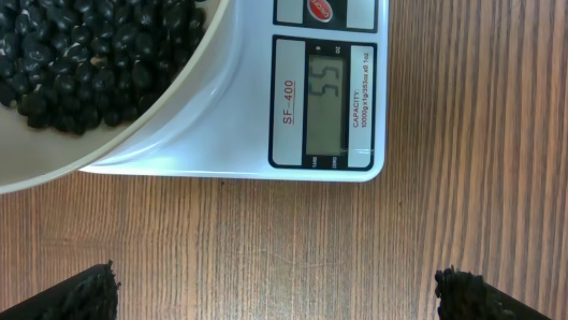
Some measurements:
estimated 3D distance, point (259,130) to point (331,291) ... 101 mm
estimated 3D distance, point (131,281) to point (286,259) ... 90 mm
point (250,295) → point (549,106) length ... 204 mm
point (131,18) camera depth ... 150 mm
point (286,259) depth from viewpoint ... 198 mm
point (250,295) camera range ... 198 mm
range to point (259,130) ... 177 mm
